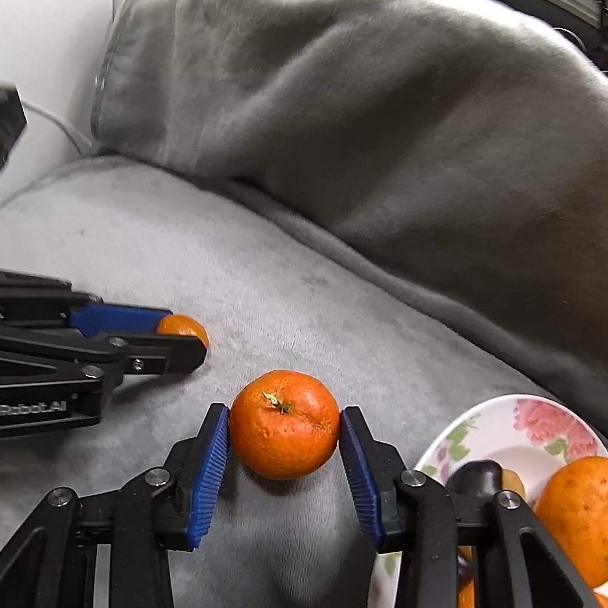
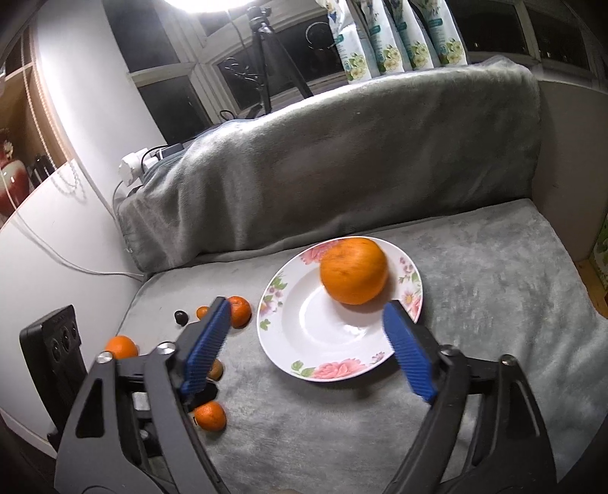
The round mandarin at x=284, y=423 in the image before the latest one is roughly 39 millimetres across.
